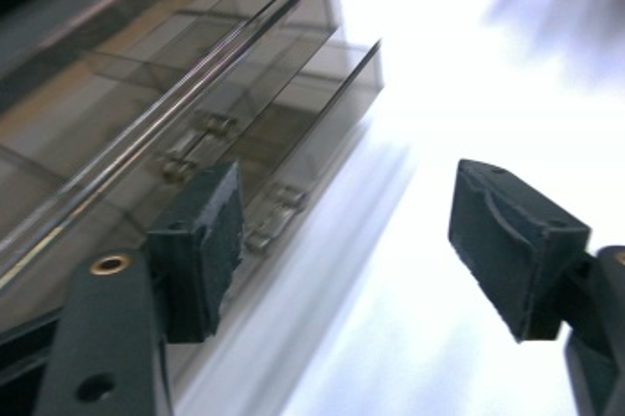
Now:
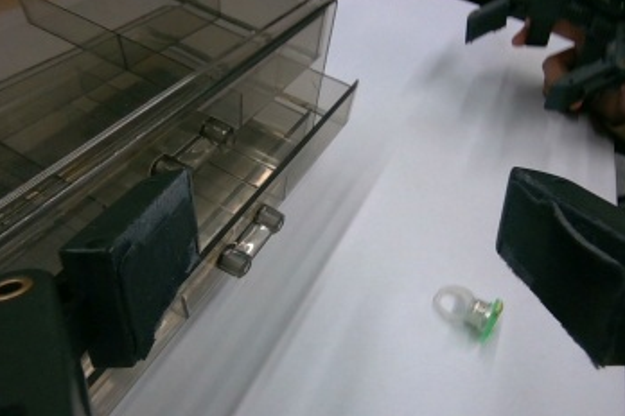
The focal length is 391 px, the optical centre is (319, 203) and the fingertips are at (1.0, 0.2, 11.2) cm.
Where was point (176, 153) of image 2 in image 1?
[185, 153]
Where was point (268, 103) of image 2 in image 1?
[287, 84]
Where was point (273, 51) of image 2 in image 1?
[269, 29]
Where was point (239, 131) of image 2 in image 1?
[258, 119]
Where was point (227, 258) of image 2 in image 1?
[250, 241]
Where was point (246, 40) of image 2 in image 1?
[240, 28]
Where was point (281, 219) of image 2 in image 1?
[303, 197]
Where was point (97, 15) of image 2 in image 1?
[140, 52]
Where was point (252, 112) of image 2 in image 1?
[268, 96]
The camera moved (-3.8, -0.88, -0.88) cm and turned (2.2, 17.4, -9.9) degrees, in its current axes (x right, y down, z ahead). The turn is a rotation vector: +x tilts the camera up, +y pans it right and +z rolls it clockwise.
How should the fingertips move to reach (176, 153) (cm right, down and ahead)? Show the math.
Match in image 1: (185, 153)
Lens distortion: small
Without the rotation = (185, 153) rotated by (-2.2, -17.4, 9.9) degrees = (46, 124)
Parallax in x = 46 - 176 = -130 px
Pixels from centre = 46 - 319 = -273 px
Depth = (focal length · move right - pixels from centre · move ahead) / parallax = (391 · (-3.8) - (-273) · (-0.88)) / (-130) = (-1485.8 - 240.24) / (-130) = -1726.04 / (-130) = 13.3 cm
Right of the camera = (x - centre x) · depth / focal length = (176 - 319) · 13.3 / 391 = -4.9 cm
Down from the camera = (y - centre y) · depth / focal length = (153 - 203) · 13.3 / 391 = -1.7 cm
From the fingertips = (right, down, depth) - fingertips = (-4.9, -1.7, 13.3) - (1.0, 0.2, 11.2) = (-5.9, -1.9, 2.1) cm
If I closed now, would that point be between the fingertips? no
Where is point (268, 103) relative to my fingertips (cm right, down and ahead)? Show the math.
Match in image 1: (287, 84)
Lens distortion: small
Without the rotation = (287, 84) rotated by (-2.2, -17.4, 9.9) degrees = (184, 78)
Parallax in x = 184 - 268 = -84 px
Pixels from centre = 184 - 319 = -135 px
Depth = (focal length · move right - pixels from centre · move ahead) / parallax = (391 · (-3.8) - (-135) · (-0.88)) / (-84) = (-1485.8 - 118.8) / (-84) = -1604.6 / (-84) = 19.1 cm
Right of the camera = (x - centre x) · depth / focal length = (268 - 319) · 19.1 / 391 = -2.5 cm
Down from the camera = (y - centre y) · depth / focal length = (103 - 203) · 19.1 / 391 = -4.9 cm
From the fingertips = (right, down, depth) - fingertips = (-2.5, -4.9, 19.1) - (1.0, 0.2, 11.2) = (-3.5, -5.1, 7.9) cm
If I closed now, would that point be between the fingertips? no
